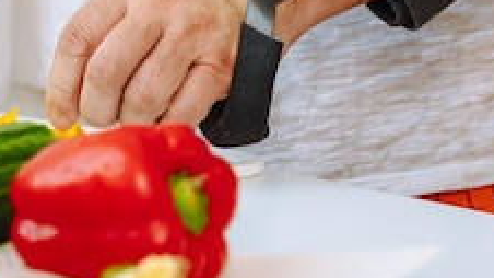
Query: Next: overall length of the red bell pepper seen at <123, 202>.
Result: 0.099 m
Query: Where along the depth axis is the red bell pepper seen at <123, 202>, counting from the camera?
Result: 0.871 m
